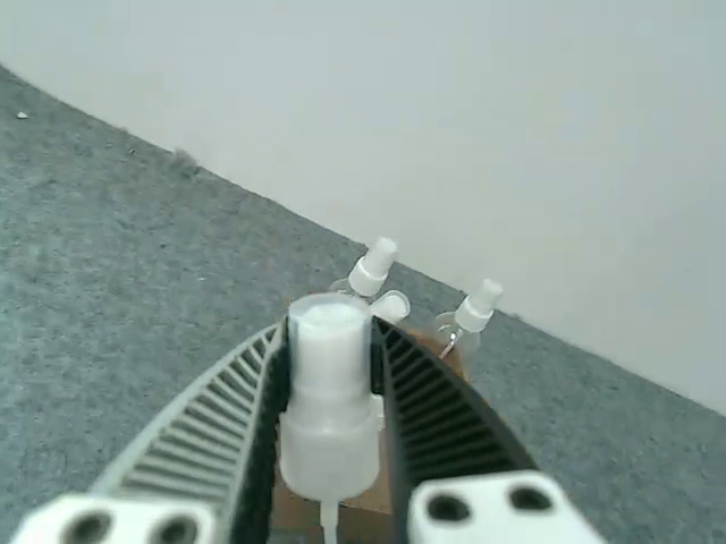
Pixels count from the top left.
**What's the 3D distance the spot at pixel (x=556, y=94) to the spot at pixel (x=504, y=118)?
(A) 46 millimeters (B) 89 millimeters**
A

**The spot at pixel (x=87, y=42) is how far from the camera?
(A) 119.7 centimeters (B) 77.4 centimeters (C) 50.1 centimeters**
C

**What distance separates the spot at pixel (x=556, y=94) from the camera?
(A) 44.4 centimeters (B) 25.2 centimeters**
A

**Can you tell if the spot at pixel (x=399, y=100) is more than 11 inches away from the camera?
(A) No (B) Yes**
B

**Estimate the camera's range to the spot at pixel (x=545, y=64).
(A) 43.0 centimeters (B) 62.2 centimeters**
A

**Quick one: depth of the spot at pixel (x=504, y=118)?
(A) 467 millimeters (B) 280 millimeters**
A

